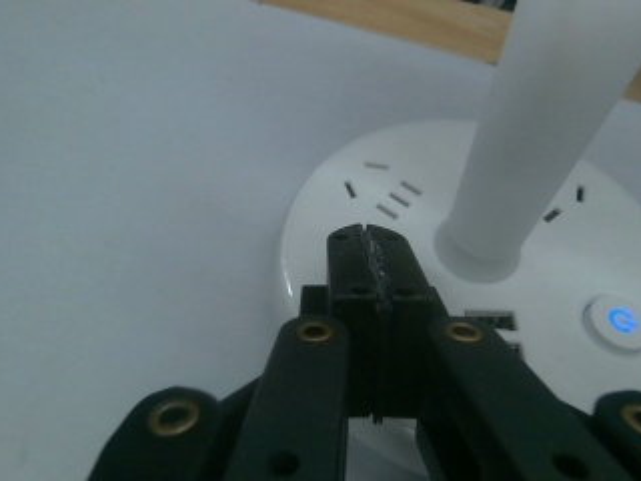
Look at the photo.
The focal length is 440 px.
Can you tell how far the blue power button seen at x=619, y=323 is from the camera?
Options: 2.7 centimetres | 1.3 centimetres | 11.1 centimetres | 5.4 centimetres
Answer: 11.1 centimetres
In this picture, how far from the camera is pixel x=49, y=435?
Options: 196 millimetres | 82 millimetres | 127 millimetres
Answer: 127 millimetres
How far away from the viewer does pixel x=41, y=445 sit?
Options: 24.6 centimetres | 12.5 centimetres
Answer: 12.5 centimetres
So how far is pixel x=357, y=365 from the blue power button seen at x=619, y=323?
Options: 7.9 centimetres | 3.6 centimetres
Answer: 7.9 centimetres
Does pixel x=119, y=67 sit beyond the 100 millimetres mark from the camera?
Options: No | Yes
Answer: Yes
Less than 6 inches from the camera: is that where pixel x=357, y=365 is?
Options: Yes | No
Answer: Yes
